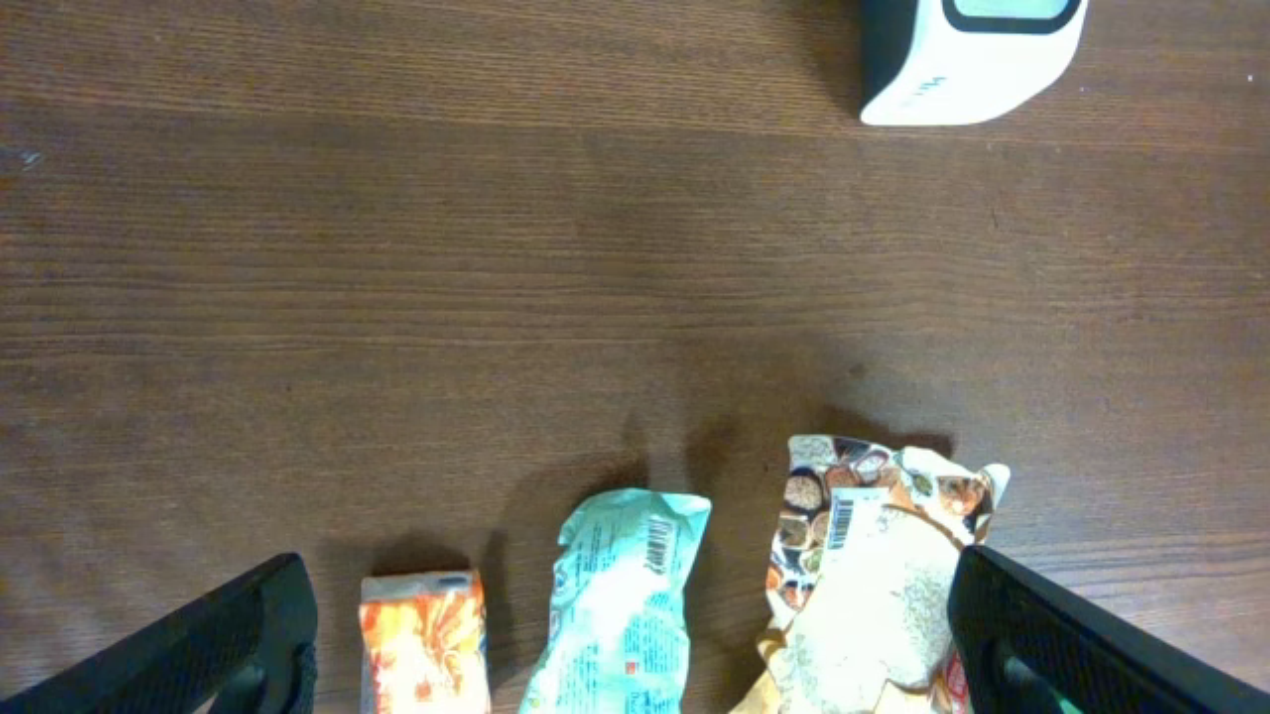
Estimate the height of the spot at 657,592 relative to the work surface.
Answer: 1.4 inches.
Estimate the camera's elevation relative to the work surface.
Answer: 12.3 inches.
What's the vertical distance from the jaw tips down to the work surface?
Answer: 8.7 inches.
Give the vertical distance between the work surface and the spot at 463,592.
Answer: 0.9 inches.
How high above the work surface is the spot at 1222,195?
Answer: 0.0 inches.
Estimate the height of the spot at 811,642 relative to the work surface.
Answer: 1.0 inches.
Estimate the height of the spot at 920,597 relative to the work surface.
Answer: 1.1 inches.
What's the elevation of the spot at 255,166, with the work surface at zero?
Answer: 0.0 inches.
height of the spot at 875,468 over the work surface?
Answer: 1.5 inches.
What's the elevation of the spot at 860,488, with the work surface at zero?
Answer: 1.7 inches.
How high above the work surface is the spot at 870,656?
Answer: 1.2 inches.
